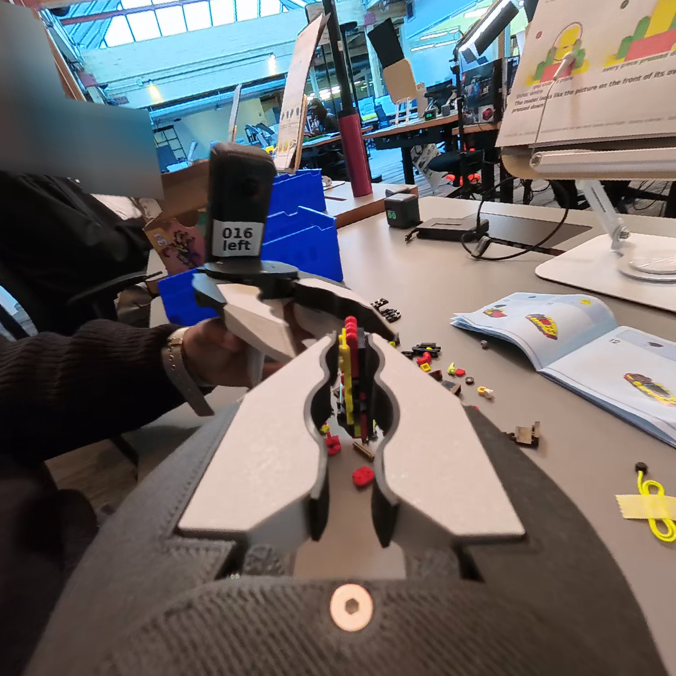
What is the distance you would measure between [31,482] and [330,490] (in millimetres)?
251

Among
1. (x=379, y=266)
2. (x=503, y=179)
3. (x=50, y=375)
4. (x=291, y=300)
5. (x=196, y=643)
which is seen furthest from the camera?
(x=503, y=179)

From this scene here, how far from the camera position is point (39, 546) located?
243mm

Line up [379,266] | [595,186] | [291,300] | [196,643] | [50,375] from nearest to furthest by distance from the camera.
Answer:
[196,643] < [291,300] < [50,375] < [595,186] < [379,266]

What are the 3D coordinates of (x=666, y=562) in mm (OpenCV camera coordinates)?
(172, 117, 165)

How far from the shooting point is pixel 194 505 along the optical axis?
0.067m

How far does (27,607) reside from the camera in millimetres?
204

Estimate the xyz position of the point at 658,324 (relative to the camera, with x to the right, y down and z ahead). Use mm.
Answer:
(306, -12, 319)

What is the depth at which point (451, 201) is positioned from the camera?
0.878m

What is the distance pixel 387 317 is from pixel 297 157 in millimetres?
998

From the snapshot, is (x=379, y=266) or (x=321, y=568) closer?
(x=321, y=568)

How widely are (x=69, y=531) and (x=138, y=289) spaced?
754mm

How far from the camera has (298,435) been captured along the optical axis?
0.272ft

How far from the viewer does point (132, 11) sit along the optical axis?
551.4 centimetres

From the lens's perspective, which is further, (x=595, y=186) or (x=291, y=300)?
(x=595, y=186)

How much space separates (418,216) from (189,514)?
800 millimetres

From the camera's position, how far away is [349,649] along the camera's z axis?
0.139 feet

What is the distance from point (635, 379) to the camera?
10.45 inches

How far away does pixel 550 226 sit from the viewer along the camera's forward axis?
587 mm

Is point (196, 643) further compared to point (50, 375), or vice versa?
point (50, 375)

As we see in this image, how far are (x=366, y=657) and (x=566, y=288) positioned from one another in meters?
0.473

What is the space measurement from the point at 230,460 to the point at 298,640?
4.0cm

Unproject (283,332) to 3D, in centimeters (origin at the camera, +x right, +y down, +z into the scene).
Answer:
(-2.7, -0.2, 18.2)
